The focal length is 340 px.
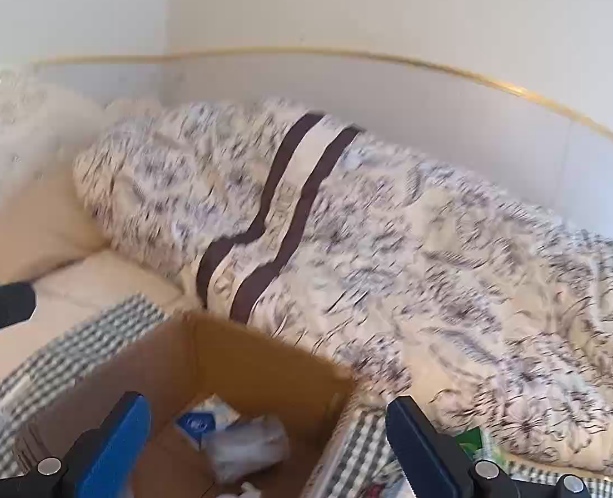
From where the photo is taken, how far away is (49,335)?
0.474 meters

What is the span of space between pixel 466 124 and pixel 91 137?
1.360 m

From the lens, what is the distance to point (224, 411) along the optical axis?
1.301ft

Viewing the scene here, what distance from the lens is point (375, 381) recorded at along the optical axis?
44.4cm

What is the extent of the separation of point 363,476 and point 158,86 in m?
1.775

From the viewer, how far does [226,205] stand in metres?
0.785

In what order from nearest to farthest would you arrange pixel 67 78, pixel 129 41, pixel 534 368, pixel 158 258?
1. pixel 534 368
2. pixel 158 258
3. pixel 67 78
4. pixel 129 41

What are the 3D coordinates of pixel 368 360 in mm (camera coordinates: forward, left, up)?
(462, -90, -154)

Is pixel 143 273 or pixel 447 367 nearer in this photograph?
pixel 447 367

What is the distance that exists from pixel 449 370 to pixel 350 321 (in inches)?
6.68

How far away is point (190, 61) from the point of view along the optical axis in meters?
1.389

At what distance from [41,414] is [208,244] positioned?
16.08 inches

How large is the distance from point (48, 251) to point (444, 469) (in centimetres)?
86.8

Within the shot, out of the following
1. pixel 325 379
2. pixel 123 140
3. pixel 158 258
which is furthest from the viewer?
pixel 123 140

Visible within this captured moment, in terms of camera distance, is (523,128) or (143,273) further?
(523,128)

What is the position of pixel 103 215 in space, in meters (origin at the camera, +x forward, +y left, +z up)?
(0.737, 0.493, 0.099)

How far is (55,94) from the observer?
95.9 cm

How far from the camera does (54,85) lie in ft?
3.130

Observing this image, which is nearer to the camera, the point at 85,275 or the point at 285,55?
the point at 85,275

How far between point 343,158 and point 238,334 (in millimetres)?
540

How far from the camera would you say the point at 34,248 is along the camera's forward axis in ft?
2.047

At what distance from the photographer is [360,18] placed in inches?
41.22

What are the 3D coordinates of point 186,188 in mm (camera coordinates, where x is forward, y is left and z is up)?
(764, 276, 148)
